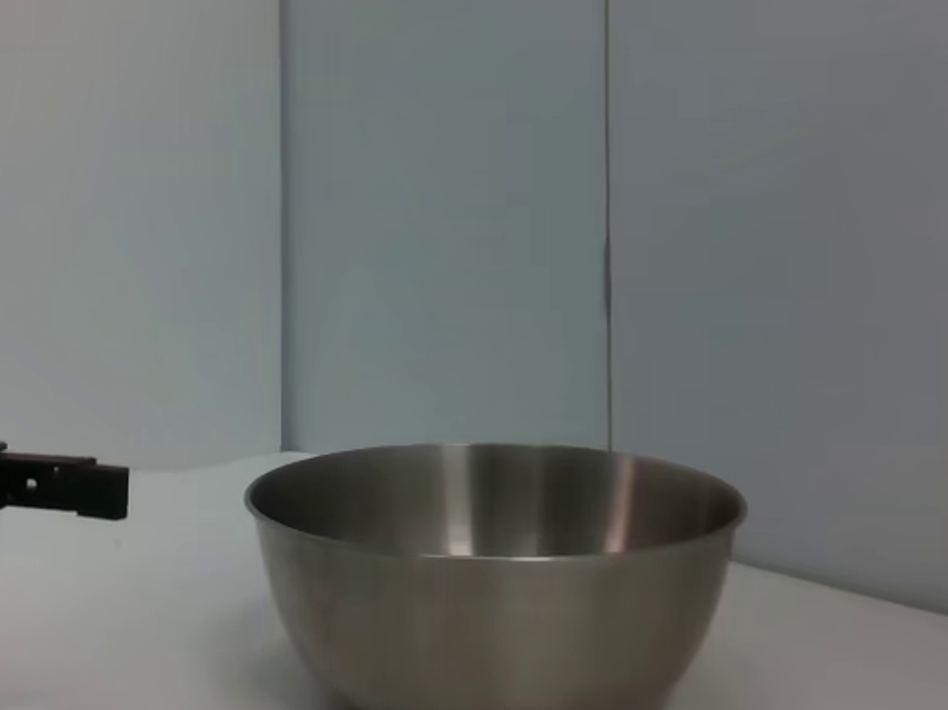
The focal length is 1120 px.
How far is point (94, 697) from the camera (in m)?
0.506
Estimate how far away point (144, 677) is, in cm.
52.8
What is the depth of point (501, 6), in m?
0.847
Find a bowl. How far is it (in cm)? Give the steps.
Position in the image: (487, 593)
Edges: (272, 591), (719, 591)
Apparent span = 719 − 272 = 447 px
Physical span ≈ 17.6 cm
Depth = focal length × physical span / apparent span = 1120 × 17.6 / 447 = 44.1 cm
